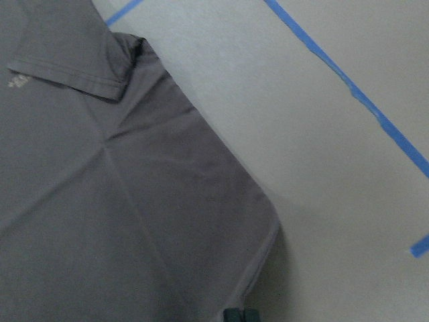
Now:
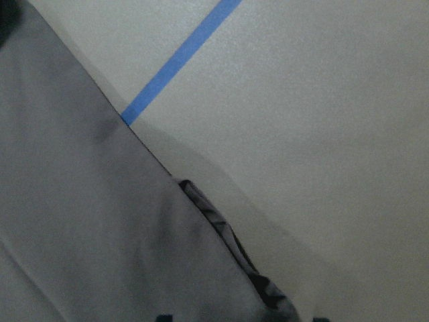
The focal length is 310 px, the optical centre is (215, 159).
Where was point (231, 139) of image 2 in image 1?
[164, 31]
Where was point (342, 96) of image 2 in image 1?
[212, 17]
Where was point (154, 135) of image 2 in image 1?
[128, 27]
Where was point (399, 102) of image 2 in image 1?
[232, 21]
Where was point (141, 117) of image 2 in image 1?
[123, 19]
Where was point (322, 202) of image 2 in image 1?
[196, 58]
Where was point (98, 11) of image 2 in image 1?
out of view
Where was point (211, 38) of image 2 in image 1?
out of view
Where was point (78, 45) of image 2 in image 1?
out of view
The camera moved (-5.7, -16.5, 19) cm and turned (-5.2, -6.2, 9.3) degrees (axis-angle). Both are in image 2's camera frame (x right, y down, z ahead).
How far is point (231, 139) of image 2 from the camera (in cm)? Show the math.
In image 1: (164, 31)
Lens distortion: small
With the camera's turn undone = (164, 31) rotated by (5.2, 6.2, -9.3) degrees = (174, 7)
Parallax in y = 7 - 139 = -132 px
Pixels from centre = 7 - 159 = -152 px
Depth = (focal length * move down - pixels from centre * move ahead) / parallax = (310 * (-16.5) - (-152) * 19) / (-132) = (-5115 - (-2888)) / (-132) = -2227 / (-132) = 16.9 cm
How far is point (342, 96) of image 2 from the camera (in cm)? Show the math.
In image 1: (212, 17)
Lens distortion: small
With the camera's turn undone = (212, 17) rotated by (5.2, 6.2, -9.3) degrees = (220, -19)
Parallax in x = 220 - 342 = -122 px
Pixels from centre = 220 - 215 = 5 px
Depth = (focal length * move right - pixels from centre * move ahead) / parallax = (310 * (-5.7) - 5 * 19) / (-122) = (-1767 - 95) / (-122) = -1862 / (-122) = 15.3 cm
